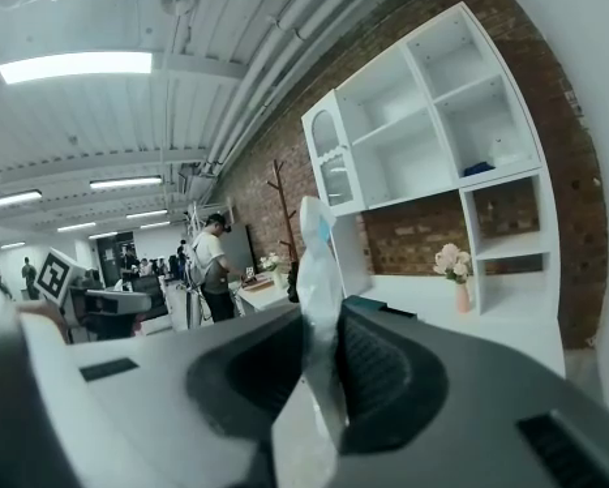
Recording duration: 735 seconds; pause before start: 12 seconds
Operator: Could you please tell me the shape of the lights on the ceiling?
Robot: The ceiling lights are long and rectangular.
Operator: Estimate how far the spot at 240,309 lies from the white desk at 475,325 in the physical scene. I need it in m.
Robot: 2.31
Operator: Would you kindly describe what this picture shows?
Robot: A gripper holds a pale, crinkled item in a large room with a white shelving unit, a vase of flowers, and several people in the background.
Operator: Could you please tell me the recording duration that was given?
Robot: 735 seconds
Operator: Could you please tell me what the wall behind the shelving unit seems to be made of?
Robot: Brown brick
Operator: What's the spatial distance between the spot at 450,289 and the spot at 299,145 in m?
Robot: 1.57
